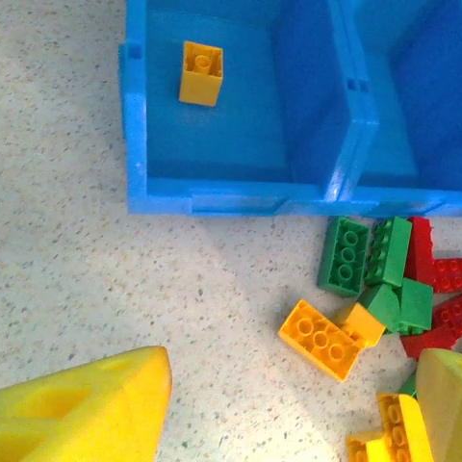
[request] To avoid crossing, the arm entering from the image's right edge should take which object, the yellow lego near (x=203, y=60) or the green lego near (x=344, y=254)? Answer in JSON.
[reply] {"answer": "the green lego"}
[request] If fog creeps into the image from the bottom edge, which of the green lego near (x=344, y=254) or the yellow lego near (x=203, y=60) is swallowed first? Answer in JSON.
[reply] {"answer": "the green lego"}
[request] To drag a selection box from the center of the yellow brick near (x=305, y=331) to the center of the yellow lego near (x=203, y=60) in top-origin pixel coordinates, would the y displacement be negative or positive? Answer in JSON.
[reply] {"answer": "negative"}
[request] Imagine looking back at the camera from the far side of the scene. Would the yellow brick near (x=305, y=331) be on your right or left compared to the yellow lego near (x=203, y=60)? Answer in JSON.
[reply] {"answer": "left"}
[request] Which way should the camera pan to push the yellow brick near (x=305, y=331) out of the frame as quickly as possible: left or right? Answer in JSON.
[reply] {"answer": "left"}
